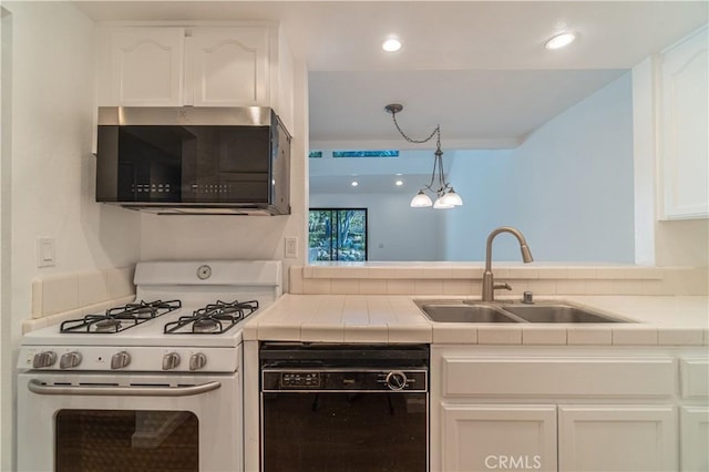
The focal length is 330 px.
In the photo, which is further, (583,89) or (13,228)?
(583,89)

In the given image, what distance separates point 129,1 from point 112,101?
0.40m

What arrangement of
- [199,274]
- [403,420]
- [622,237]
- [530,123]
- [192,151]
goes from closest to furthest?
[403,420], [192,151], [199,274], [622,237], [530,123]

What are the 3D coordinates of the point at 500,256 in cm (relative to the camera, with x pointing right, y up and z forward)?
(205, -29, 459)

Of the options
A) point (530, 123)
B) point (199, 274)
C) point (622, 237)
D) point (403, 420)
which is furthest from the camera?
point (530, 123)

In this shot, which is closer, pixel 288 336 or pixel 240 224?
pixel 288 336

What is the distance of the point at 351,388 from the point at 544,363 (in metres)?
0.64

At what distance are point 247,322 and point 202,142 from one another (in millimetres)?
754

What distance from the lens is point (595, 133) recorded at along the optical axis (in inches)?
107

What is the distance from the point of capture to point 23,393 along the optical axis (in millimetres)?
1016

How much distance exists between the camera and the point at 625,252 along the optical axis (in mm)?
2459

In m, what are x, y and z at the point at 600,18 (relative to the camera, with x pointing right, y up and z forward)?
(1.05, 0.93, 1.39)

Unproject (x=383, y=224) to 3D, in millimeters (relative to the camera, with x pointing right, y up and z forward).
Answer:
(816, 323, 9055)

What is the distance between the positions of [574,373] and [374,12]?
1550 mm

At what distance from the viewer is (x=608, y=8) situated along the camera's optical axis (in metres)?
1.34

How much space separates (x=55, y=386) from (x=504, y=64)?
234 centimetres

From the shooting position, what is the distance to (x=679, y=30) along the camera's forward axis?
1.48 m

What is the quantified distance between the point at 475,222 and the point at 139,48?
18.2ft

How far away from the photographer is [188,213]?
164 cm

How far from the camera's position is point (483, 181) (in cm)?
561

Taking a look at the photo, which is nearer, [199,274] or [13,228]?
[13,228]

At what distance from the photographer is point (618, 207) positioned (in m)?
2.52

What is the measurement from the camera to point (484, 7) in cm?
132
